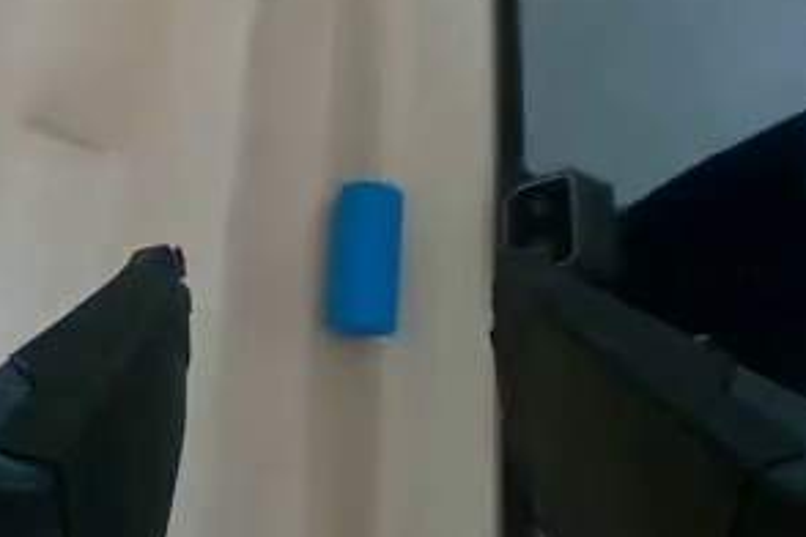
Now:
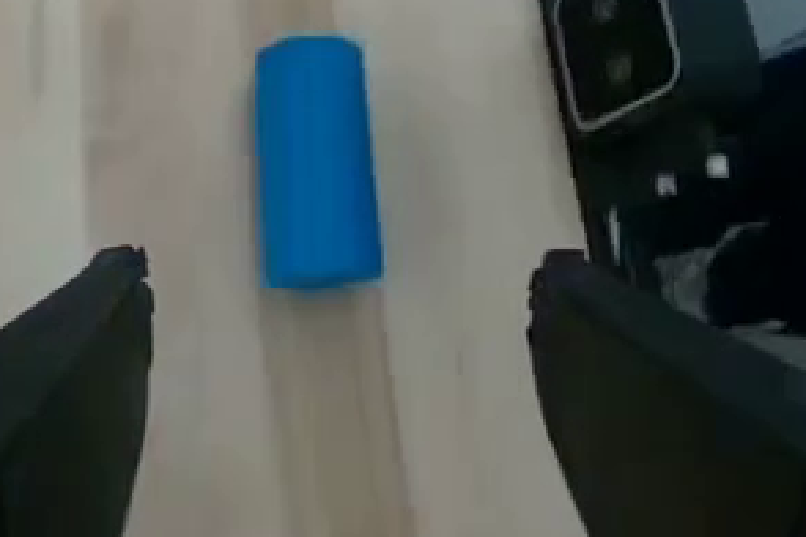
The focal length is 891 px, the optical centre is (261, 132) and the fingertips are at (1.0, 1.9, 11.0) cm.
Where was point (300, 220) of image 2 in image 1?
[359, 292]
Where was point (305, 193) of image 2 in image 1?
[364, 277]
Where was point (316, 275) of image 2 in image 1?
[357, 324]
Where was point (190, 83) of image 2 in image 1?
[291, 190]
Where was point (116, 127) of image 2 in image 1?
[246, 206]
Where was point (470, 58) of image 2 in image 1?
[456, 215]
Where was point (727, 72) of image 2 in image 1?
[601, 261]
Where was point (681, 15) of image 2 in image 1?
[583, 224]
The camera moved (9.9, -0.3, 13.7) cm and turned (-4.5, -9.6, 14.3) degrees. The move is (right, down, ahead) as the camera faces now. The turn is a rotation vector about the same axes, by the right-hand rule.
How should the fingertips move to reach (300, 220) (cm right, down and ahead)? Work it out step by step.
Match in image 1: (359, 292)
Lens distortion: small
With the camera's turn undone = (359, 292) rotated by (4.5, 9.6, -14.3) degrees = (540, 177)
Shift in x = 540 - 300 = 240 px
Pixels from centre = 540 - 261 = 279 px
Depth = (focal length * move right - pixels from centre * move ahead) / shift = (891 * 9.9 - 279 * 13.7) / 240 = (8820.9 - 3822.3) / 240 = 4998.6 / 240 = 20.8 cm
Right of the camera = (x - centre x) * depth / focal length = (300 - 261) * 20.8 / 891 = 0.9 cm
Down from the camera = (y - centre y) * depth / focal length = (220 - 132) * 20.8 / 891 = 2.1 cm
From the fingertips = (right, down, depth) - fingertips = (0.9, 2.1, 20.8) - (1.0, 1.9, 11.0) = (-0.1, 0.2, 9.8) cm
Is that point where the fingertips would close? no
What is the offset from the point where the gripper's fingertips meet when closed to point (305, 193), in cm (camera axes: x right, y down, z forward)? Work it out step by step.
Match in image 1: (364, 277)
Lens distortion: small
With the camera's turn undone = (364, 277) rotated by (4.5, 9.6, -14.3) degrees = (542, 161)
Shift in x = 542 - 305 = 237 px
Pixels from centre = 542 - 261 = 281 px
Depth = (focal length * move right - pixels from centre * move ahead) / shift = (891 * 9.9 - 281 * 13.7) / 237 = (8820.9 - 3849.7) / 237 = 4971.2 / 237 = 21.0 cm
Right of the camera = (x - centre x) * depth / focal length = (305 - 261) * 21.0 / 891 = 1.0 cm
Down from the camera = (y - centre y) * depth / focal length = (193 - 132) * 21.0 / 891 = 1.4 cm
From the fingertips = (right, down, depth) - fingertips = (1.0, 1.4, 21.0) - (1.0, 1.9, 11.0) = (0.0, -0.5, 10.0) cm
Is that point where the fingertips would close? no
